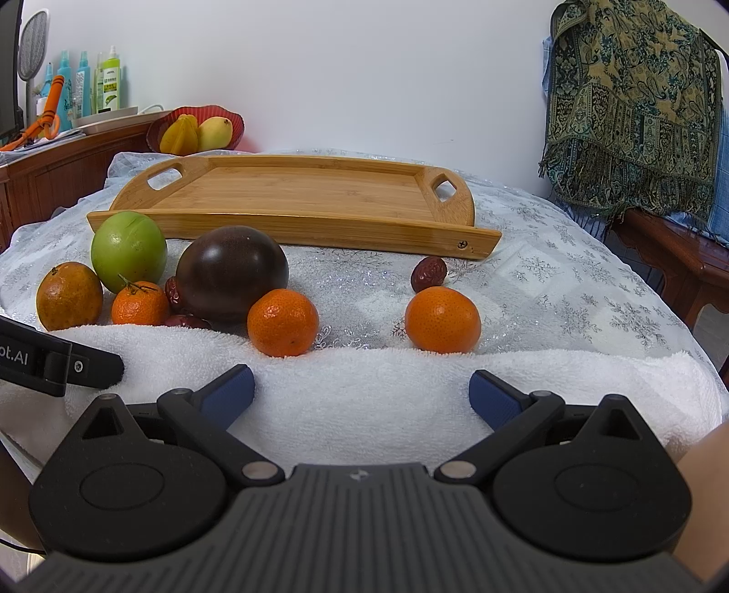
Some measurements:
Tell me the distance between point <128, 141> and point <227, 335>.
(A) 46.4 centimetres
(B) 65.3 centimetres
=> (B)
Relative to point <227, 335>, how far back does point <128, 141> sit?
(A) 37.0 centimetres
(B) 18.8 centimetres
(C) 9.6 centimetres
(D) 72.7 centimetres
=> (A)
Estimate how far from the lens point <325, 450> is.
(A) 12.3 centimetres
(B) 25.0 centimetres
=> (A)
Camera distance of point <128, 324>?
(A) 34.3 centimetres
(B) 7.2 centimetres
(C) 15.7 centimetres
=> (C)
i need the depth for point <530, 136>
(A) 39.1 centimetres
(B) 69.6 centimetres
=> (B)
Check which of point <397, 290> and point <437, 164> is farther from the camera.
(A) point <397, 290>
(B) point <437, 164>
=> (B)
